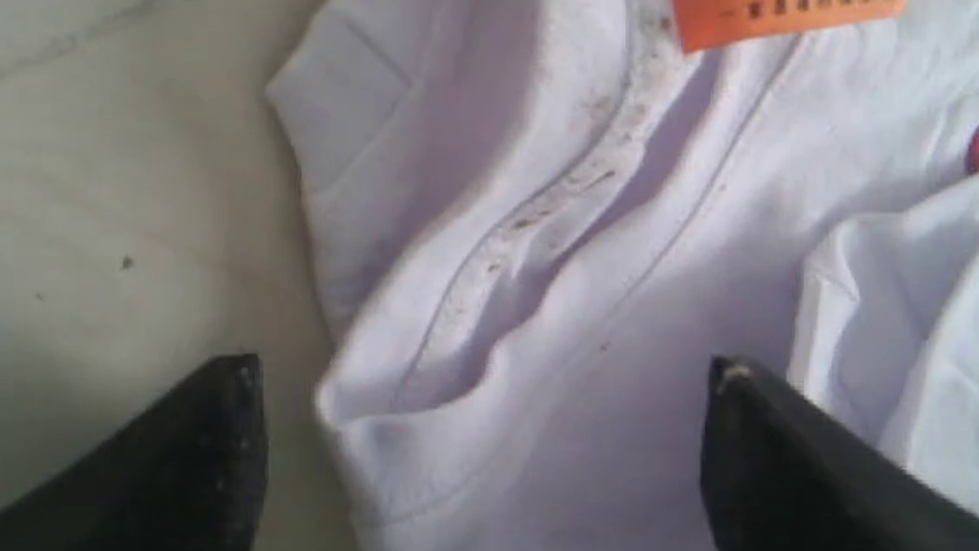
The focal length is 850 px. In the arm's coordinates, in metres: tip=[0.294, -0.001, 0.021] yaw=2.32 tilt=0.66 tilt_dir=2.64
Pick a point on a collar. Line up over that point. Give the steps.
Collar: at (451, 283)
Going straight down, the gripper lands at: (413, 372)
Error right in the picture ≈ 0.006 m
Error up in the picture ≈ 0.014 m
Picture right, in the arm's axes = (cos(yaw), sin(yaw)) = (cos(2.32), sin(2.32)) = (-0.681, 0.732)
Picture up, in the arm's axes = (-sin(yaw), cos(yaw)) = (-0.732, -0.681)
Move = error right × picture right + error up × picture up = 0.006 × (-0.681, 0.732) + 0.014 × (-0.732, -0.681) = (-0.014, -0.005) m
Target = tip + move = (0.294, -0.001) + (-0.014, -0.005) = (0.280, -0.006) m
Length of the move = √((-0.014)² + (-0.005)²) = 0.015 m
Lined up already (within 0.02 m)? 0.015 < 0.02, so yes
